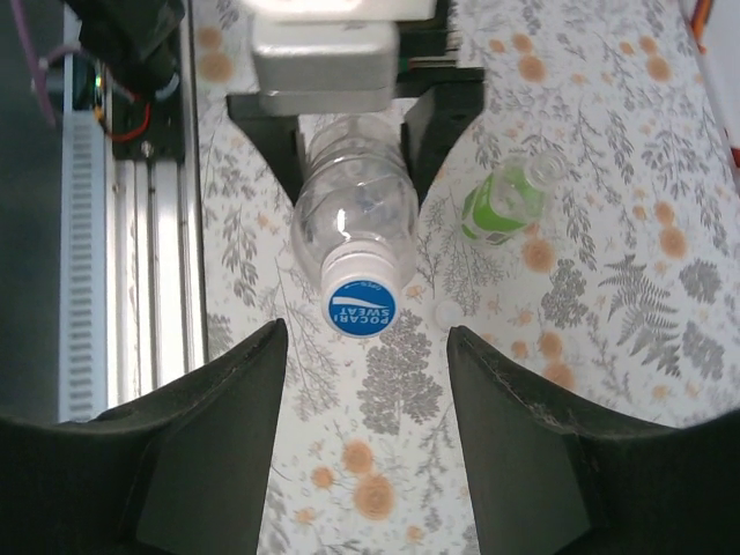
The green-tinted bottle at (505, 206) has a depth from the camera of forty-three centimetres.
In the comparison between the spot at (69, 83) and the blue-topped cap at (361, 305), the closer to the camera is the blue-topped cap at (361, 305).
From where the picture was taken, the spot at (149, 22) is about thirty-nine centimetres away.
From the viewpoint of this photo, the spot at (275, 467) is forty-four centimetres away.
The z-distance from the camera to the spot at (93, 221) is forty-six centimetres.
